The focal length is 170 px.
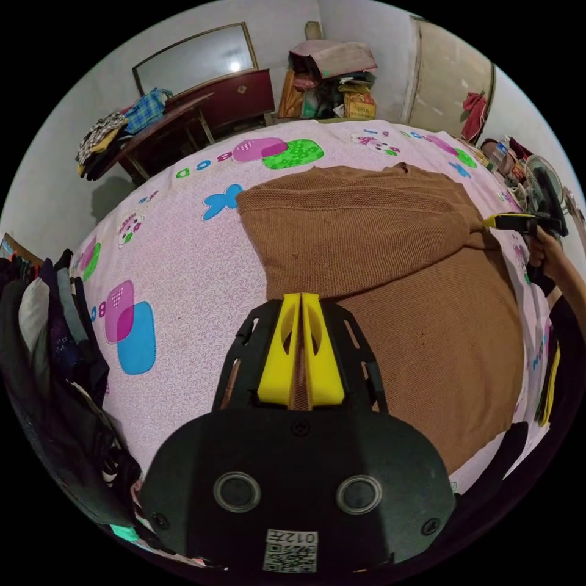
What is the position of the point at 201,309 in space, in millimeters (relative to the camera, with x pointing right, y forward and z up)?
(-154, 255, -21)

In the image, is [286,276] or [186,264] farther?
[186,264]

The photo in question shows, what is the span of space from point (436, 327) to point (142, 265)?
59.4 centimetres

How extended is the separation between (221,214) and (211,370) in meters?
0.292

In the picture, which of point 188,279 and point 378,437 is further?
point 188,279

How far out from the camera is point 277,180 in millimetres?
299

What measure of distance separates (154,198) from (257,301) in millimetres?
507

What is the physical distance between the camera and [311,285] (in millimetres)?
228

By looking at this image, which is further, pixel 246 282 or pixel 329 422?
pixel 246 282

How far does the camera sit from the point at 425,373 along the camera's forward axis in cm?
19.4

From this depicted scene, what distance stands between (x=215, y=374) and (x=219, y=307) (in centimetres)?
10.3

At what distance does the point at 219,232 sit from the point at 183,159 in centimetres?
45.7

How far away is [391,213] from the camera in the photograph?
26.0cm

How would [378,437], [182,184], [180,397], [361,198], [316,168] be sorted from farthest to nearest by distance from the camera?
[182,184], [316,168], [361,198], [180,397], [378,437]

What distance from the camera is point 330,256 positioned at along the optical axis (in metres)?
0.244

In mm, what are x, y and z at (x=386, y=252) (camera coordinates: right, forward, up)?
(139, 237, 68)

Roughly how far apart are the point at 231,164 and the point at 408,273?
49.3 centimetres

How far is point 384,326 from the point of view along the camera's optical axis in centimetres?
22.0

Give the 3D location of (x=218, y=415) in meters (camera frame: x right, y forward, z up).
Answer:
(-0.027, 0.049, -0.042)

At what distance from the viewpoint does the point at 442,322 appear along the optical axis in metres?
0.213

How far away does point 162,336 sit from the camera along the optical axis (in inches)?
9.75

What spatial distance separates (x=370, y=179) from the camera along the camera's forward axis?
0.292 meters

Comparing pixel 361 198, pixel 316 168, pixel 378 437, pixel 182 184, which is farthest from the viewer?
pixel 182 184
